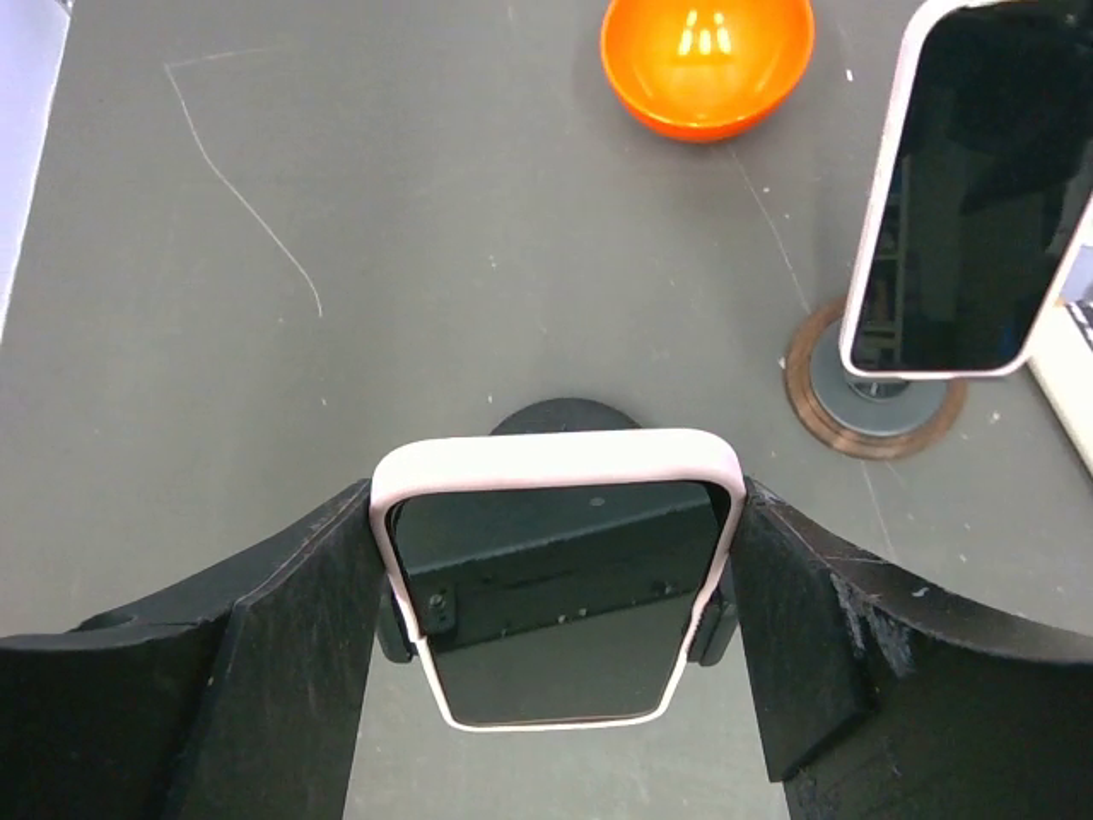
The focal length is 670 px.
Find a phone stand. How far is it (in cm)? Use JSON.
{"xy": [882, 419], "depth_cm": 35.3}
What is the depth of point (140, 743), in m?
0.061
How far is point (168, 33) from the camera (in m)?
0.488
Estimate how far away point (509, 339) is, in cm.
40.2
